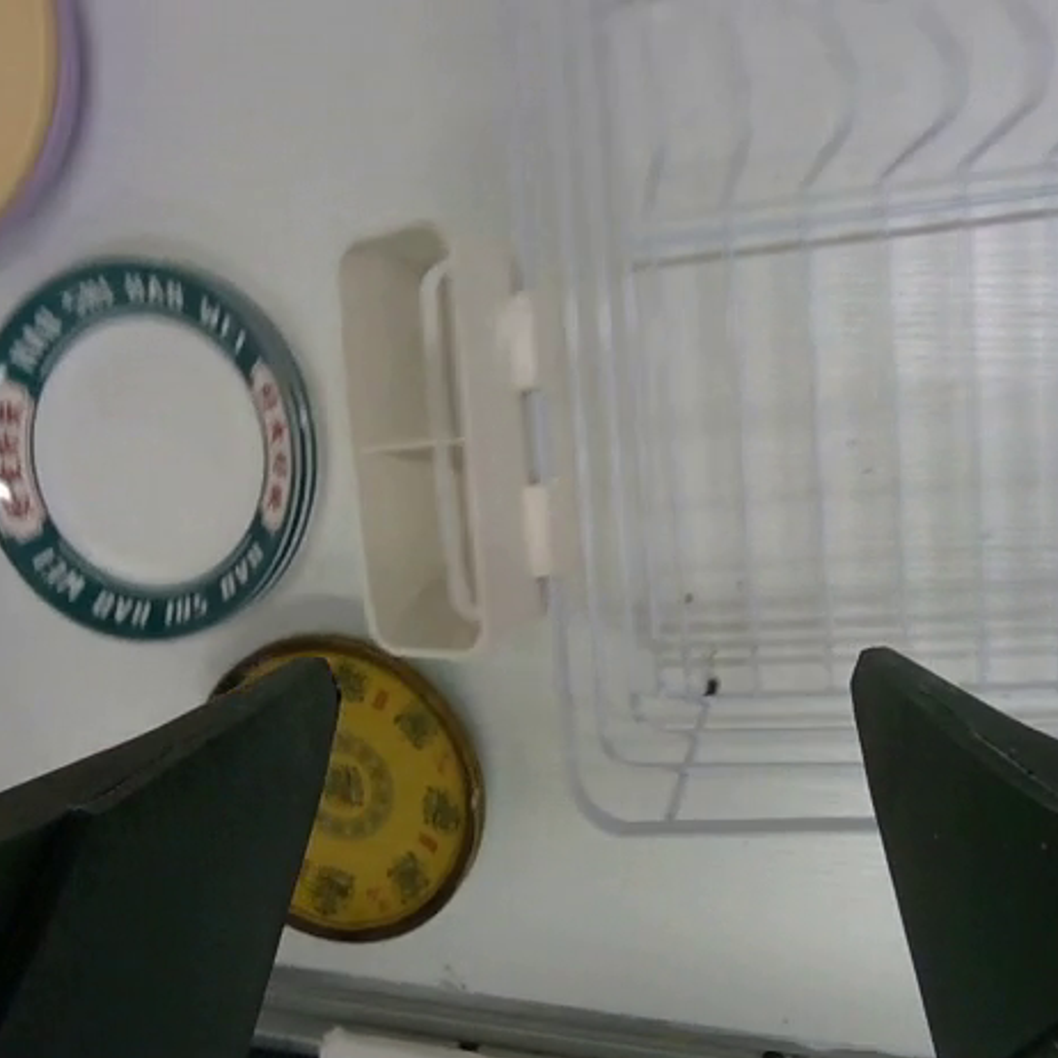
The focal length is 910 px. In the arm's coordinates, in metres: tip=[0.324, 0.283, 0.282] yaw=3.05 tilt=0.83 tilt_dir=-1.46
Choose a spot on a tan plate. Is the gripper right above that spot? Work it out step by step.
Tan plate: at (399, 823)
Going straight down, the gripper lands at: (744, 558)
Gap right in the picture ≈ -0.164 m
Gap up in the picture ≈ -0.127 m
Picture right, in the arm's axes = (cos(yaw), sin(yaw)) = (cos(3.05), sin(3.05)) = (-0.996, 0.091)
Picture up, in the arm's axes = (-sin(yaw), cos(yaw)) = (-0.091, -0.996)
Move = gap right × picture right + gap up × picture up = -0.164 × (-0.996, 0.091) + (-0.127) × (-0.091, -0.996) = (0.175, 0.112) m
Goal = tip + move = (0.324, 0.283) + (0.175, 0.112) = (0.499, 0.395) m
Distance to move = √(0.175² + 0.112²) = 0.208 m
Lined up (within 0.02 m)? 0.208 ≥ 0.02, so no
